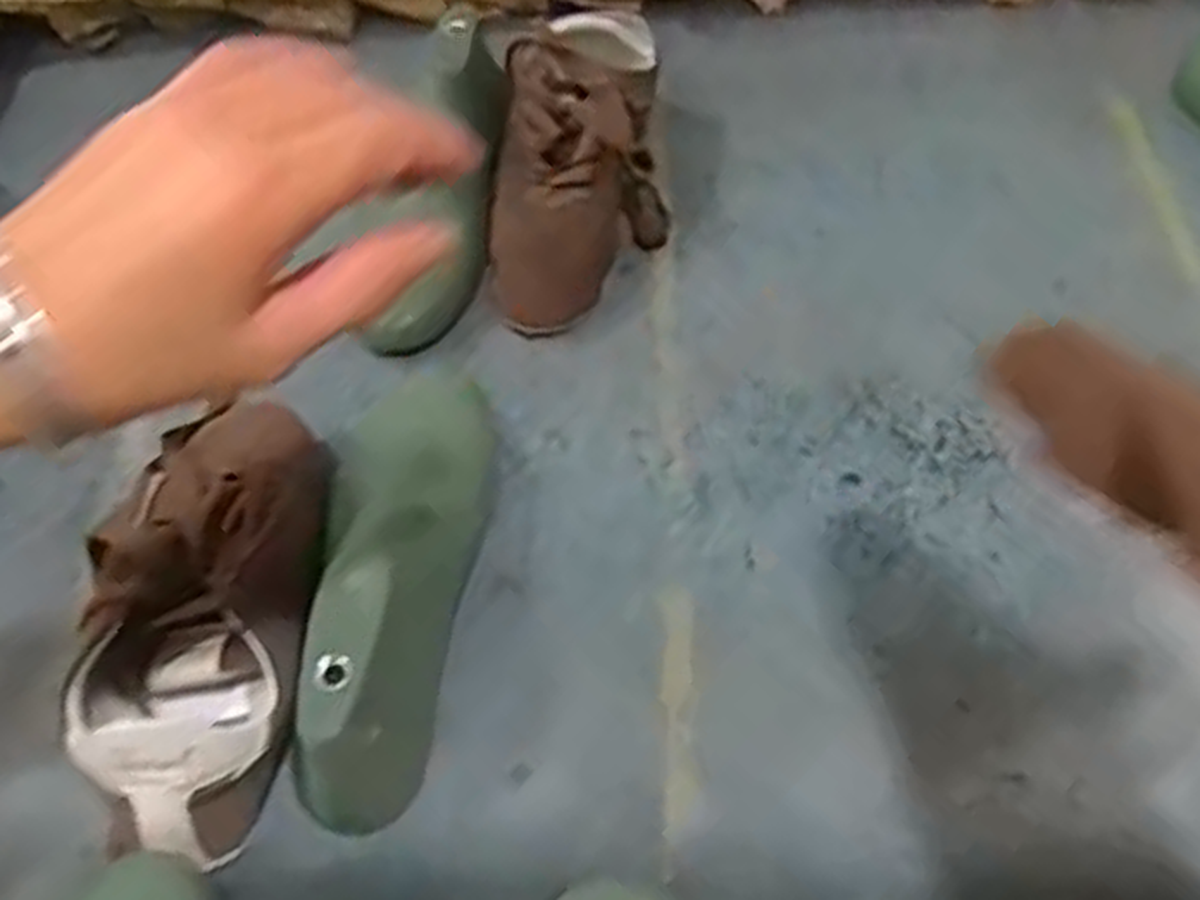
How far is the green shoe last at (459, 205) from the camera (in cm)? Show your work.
Edge pixels: (468, 9), (375, 354)
Actual span ≈ 23.5 cm
Span in the image = √((468 - 375)² + (354 - 9)²) = 357 px
Focal length ≈ 1160 px
Distance from the camera = focal length × actual span / span in the image = 1160 × 23.5 / 357 = 76.4 cm
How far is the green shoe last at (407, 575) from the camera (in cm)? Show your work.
Edge pixels: (434, 369), (351, 835)
Actual span ≈ 23.2 cm
Span in the image = √((434 - 351)² + (835 - 369)²) = 473 px
Distance from the camera = focal length × actual span / span in the image = 1160 × 23.2 / 473 = 56.9 cm
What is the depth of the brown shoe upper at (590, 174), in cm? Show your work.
Edge pixels: (567, 14), (566, 330)
Actual span ≈ 20.8 cm
Span in the image = √((567 - 566)² + (330 - 14)²) = 316 px
Distance from the camera = focal length × actual span / span in the image = 1160 × 20.8 / 316 = 76.4 cm
